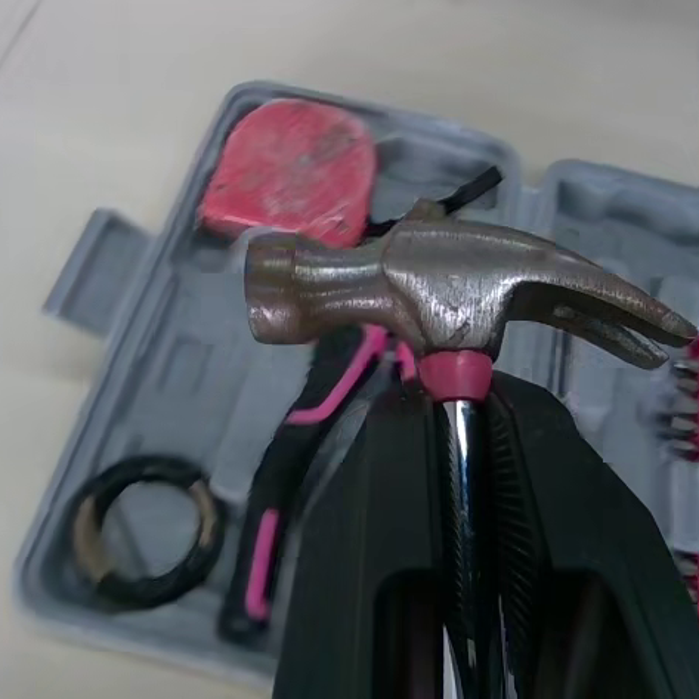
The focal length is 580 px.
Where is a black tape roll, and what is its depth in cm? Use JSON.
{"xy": [149, 591], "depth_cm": 16.8}
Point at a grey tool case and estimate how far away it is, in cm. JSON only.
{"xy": [185, 387], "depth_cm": 19.5}
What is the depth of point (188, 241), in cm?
21.6
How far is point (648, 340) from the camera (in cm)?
10.1
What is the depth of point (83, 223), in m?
0.23
